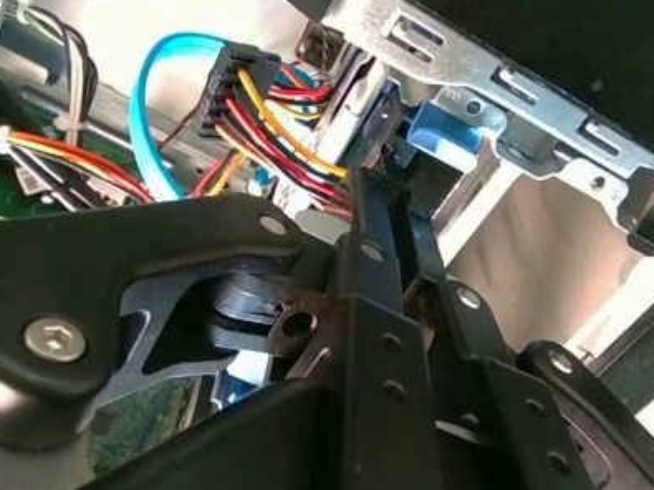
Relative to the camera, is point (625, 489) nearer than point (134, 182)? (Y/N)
Y
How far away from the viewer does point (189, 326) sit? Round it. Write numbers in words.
eleven centimetres
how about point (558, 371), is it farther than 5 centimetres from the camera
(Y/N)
Y
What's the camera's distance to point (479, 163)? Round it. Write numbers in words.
sixteen centimetres
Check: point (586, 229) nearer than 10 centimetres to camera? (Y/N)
N
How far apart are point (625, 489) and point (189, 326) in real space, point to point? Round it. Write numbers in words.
seven centimetres
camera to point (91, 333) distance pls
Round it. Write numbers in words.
eight centimetres
